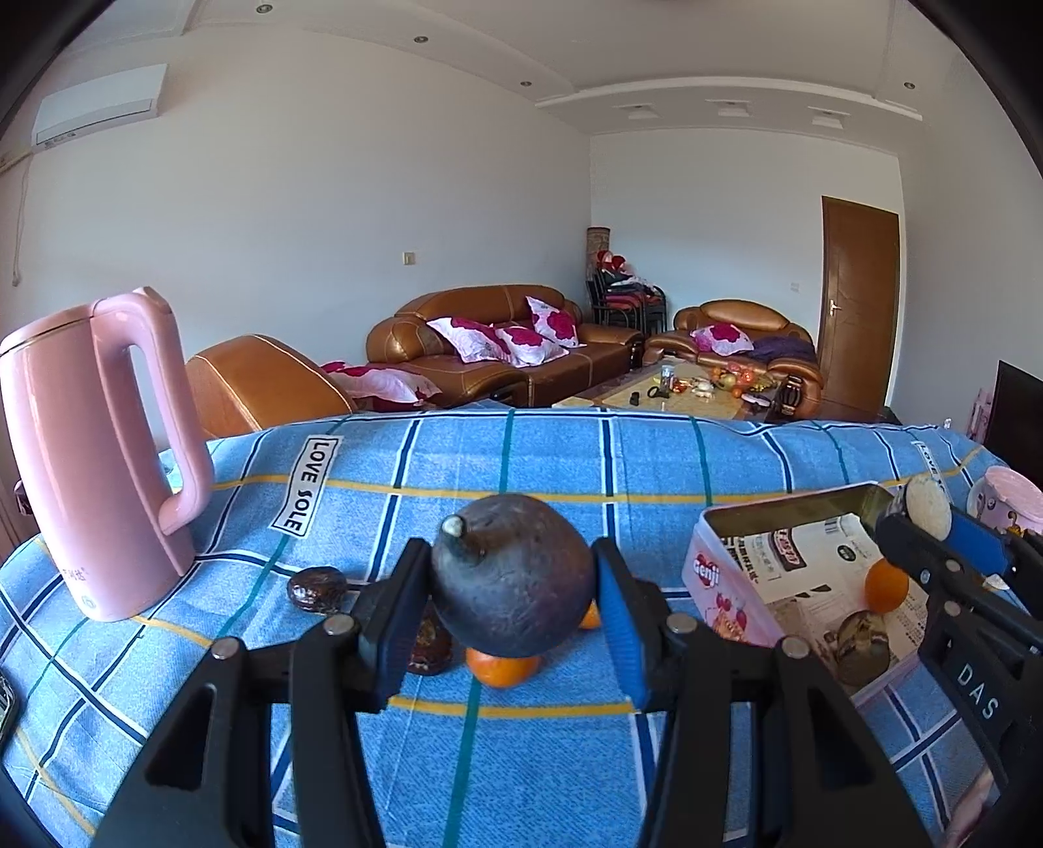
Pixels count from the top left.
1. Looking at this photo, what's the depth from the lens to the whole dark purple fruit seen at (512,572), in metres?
0.10 metres
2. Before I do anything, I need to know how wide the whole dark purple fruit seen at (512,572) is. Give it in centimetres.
4 centimetres
